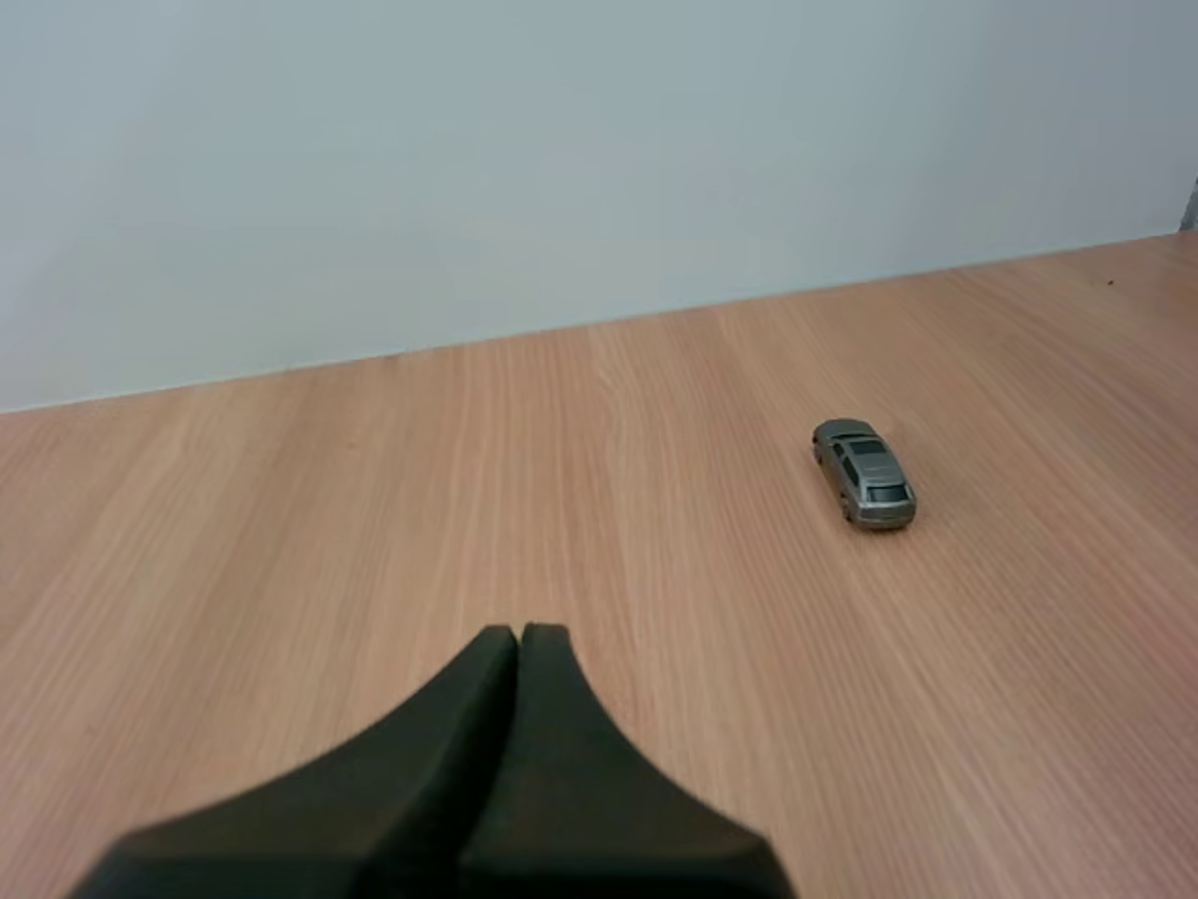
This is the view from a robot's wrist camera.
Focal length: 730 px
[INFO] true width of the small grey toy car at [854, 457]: 2.7cm
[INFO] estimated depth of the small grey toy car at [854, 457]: 30.5cm
